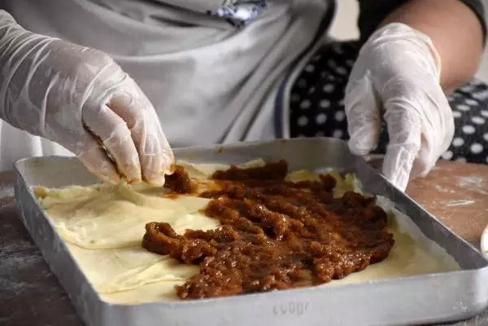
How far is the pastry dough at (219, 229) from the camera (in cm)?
124.0
